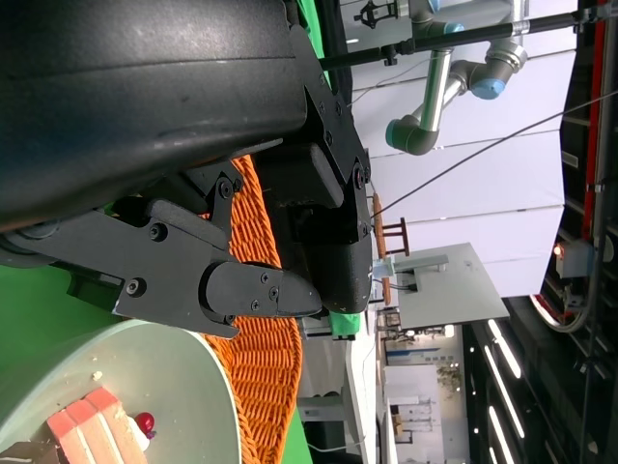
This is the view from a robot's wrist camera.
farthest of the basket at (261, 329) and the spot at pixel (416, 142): The spot at pixel (416, 142)
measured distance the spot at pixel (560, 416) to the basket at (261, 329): 5.64 m
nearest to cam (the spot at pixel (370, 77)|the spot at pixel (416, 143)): The spot at pixel (416, 143)
